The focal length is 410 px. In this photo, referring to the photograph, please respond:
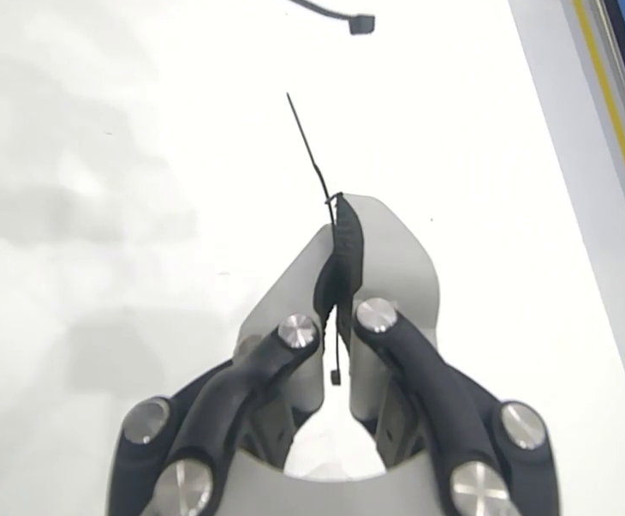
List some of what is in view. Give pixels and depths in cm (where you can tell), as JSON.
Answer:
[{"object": "zip tie", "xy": [308, 147]}, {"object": "headed black strip", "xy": [358, 25], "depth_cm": 31.1}]

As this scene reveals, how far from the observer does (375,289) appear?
9.2 cm

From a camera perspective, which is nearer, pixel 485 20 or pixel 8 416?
pixel 8 416

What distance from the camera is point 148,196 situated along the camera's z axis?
225 mm

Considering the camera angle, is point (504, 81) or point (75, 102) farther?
point (504, 81)

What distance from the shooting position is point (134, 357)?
0.211 meters

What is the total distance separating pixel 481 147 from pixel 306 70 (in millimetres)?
190

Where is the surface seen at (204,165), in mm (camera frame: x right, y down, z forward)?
(-65, -59, 241)

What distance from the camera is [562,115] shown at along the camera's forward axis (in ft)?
5.701

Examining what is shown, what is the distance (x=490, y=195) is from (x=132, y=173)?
30.5 cm

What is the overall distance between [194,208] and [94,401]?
0.365 ft

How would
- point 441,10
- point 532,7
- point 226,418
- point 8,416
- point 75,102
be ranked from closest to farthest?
1. point 226,418
2. point 8,416
3. point 75,102
4. point 441,10
5. point 532,7

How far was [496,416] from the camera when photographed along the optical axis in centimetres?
7.0

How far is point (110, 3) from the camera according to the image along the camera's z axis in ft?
0.752

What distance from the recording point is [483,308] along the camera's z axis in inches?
13.06

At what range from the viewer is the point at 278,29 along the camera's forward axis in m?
0.278

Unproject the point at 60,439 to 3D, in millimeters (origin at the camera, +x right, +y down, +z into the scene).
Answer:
(-115, 82, 193)

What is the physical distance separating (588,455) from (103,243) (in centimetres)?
45.3
